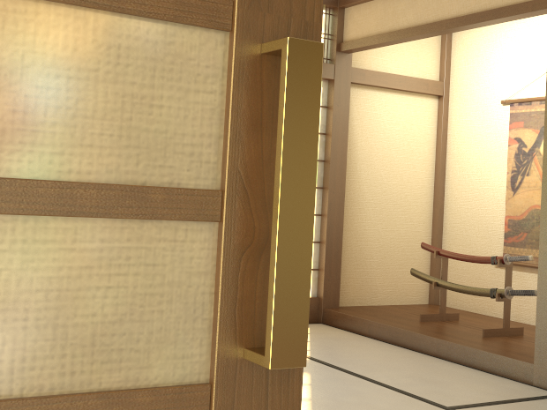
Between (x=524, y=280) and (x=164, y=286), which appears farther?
(x=524, y=280)

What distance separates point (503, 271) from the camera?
731 centimetres

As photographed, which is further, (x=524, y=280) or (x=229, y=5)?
(x=524, y=280)

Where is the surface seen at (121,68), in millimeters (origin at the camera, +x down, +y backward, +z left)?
(-120, -677, 134)

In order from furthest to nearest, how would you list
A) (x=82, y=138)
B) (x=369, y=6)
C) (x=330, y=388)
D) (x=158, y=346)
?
(x=369, y=6) → (x=330, y=388) → (x=158, y=346) → (x=82, y=138)

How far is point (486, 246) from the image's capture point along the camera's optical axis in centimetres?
748

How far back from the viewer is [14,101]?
629 mm

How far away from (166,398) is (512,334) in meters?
6.05

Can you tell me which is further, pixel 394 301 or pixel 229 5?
pixel 394 301

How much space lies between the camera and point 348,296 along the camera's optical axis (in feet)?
24.4

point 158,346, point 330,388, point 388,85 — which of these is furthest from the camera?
point 388,85

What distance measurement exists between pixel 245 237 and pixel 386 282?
708 centimetres

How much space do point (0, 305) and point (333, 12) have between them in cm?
688

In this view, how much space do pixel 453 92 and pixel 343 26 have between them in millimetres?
1443

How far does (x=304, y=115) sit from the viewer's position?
2.35 ft

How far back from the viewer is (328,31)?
23.7 feet

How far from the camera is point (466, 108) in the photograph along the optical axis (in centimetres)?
775

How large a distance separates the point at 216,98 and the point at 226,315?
8.0 inches

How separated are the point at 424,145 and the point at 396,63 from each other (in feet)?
2.88

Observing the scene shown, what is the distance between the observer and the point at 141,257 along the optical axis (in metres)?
0.70

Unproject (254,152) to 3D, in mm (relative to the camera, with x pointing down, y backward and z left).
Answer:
(-50, -743, 18)

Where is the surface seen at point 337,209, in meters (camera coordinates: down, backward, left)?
(0.04, -7.24, -0.58)

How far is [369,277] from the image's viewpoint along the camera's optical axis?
7.57 meters
